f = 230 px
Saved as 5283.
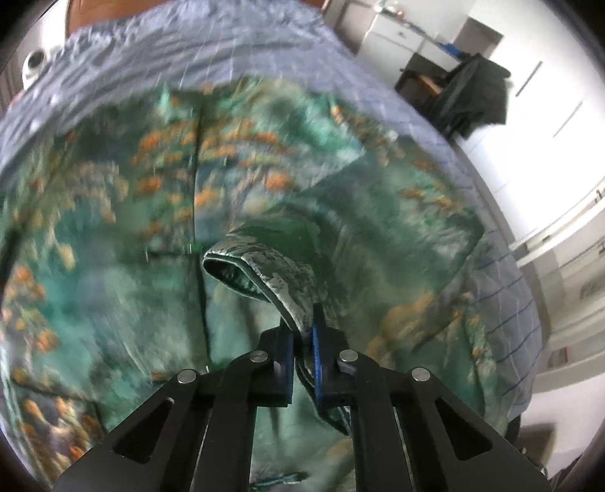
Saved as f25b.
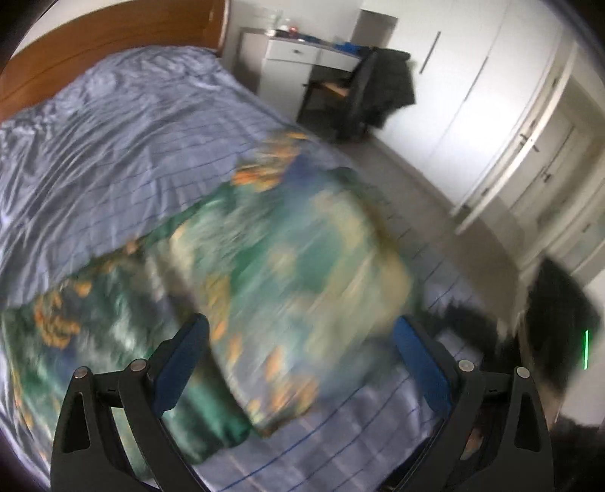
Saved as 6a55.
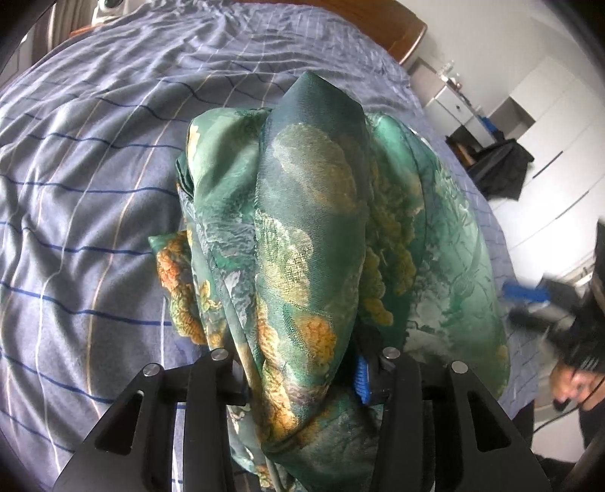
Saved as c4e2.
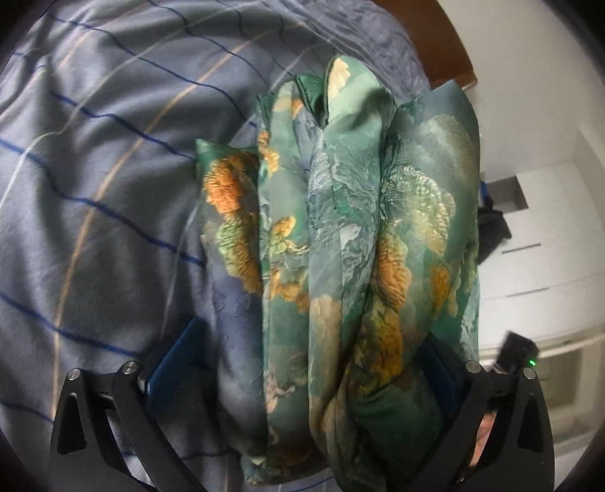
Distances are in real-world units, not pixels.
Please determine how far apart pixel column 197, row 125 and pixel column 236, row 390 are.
That's roughly 6 in.
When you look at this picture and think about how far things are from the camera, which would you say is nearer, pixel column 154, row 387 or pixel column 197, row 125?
Should be pixel column 154, row 387.
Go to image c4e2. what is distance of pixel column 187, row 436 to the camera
3 in from the camera.
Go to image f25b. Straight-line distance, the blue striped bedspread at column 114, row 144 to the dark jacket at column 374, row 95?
Approximately 70 in.
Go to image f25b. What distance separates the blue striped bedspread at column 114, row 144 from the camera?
That's 19 in.
